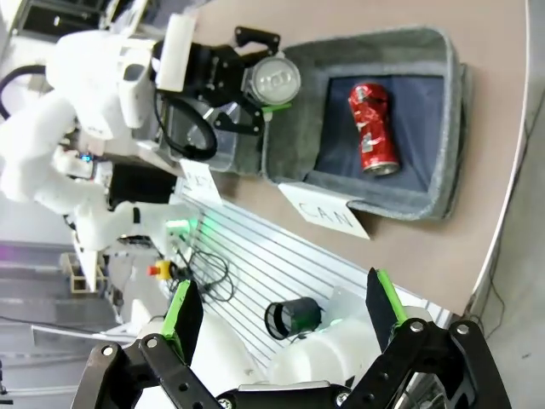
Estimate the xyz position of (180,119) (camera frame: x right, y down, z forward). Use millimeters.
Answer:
(-236, -230, 743)

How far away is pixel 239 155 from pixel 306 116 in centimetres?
14.0

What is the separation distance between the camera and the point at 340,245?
480mm

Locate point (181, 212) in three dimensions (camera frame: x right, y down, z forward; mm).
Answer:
(-327, 7, 1085)

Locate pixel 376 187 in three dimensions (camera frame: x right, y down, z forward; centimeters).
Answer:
(15.0, -3.4, 43.2)

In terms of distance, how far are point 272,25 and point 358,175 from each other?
436 mm

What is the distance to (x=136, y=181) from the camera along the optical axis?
1.994 m

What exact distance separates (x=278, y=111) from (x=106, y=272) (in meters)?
4.982

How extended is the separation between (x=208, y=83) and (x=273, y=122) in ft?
0.545

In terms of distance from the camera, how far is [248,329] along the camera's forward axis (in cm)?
83.6

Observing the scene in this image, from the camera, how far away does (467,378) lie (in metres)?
0.070

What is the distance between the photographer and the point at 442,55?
0.320m

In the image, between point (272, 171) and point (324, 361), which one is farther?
point (272, 171)

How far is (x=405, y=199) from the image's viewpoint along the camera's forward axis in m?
0.396

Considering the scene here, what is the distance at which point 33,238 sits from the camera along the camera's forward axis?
4317mm

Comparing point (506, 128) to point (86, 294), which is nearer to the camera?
point (506, 128)

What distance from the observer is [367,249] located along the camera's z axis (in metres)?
0.445

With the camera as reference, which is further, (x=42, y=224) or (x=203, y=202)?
(x=42, y=224)

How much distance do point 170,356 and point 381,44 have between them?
0.410 metres

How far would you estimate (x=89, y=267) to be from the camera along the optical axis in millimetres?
2331

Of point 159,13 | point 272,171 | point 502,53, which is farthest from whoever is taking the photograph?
point 159,13

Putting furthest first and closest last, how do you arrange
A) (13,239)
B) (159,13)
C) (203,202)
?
1. (13,239)
2. (159,13)
3. (203,202)

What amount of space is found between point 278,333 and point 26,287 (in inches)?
181.04
